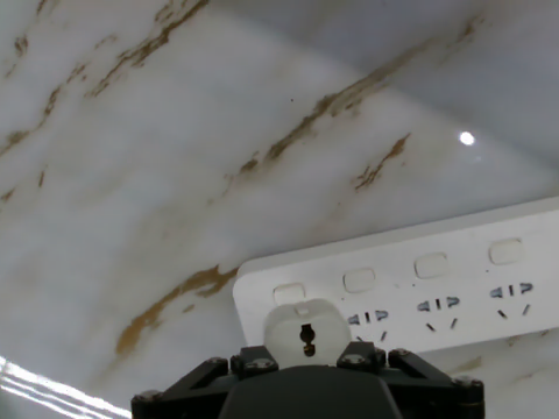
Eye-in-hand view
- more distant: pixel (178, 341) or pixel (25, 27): Pixel (178, 341).
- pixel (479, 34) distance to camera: 28.8 centimeters.
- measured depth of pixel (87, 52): 30.8 centimeters.
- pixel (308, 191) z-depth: 32.2 centimeters.
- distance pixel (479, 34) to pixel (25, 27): 25.3 centimeters.
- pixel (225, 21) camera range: 29.7 centimeters.
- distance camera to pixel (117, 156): 32.5 centimeters.
